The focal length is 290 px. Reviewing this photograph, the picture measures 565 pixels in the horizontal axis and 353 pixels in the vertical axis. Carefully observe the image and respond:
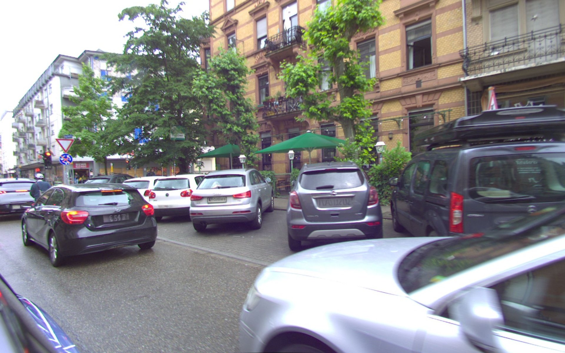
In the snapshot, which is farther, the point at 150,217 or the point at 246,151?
the point at 246,151

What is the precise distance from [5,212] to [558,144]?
15.6 metres

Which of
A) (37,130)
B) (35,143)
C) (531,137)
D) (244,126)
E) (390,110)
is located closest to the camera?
(531,137)

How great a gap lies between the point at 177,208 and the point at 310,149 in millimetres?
7339

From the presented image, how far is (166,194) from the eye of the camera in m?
9.07

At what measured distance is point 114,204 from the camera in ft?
17.7

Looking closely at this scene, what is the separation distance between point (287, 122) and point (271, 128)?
1.03m

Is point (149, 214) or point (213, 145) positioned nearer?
point (149, 214)

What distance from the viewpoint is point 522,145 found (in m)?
3.35

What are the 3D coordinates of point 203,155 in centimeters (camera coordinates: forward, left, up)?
(1935, 491, 126)

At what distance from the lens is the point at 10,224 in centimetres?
1083

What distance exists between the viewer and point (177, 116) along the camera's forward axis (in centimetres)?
1911

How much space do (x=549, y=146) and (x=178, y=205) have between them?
853cm

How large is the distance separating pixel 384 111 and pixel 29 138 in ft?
201

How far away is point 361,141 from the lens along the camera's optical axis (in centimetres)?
1181

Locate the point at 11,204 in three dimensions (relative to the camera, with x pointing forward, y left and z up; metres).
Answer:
(11.16, 10.15, -1.06)

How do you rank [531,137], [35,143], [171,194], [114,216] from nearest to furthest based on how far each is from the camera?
1. [531,137]
2. [114,216]
3. [171,194]
4. [35,143]

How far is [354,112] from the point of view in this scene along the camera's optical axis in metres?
11.5

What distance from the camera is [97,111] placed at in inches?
813

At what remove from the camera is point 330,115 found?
11.8 m

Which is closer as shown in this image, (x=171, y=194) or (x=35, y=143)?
(x=171, y=194)

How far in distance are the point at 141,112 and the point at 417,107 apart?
16142 millimetres

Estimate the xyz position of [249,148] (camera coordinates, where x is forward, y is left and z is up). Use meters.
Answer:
(15.66, 1.53, 1.42)
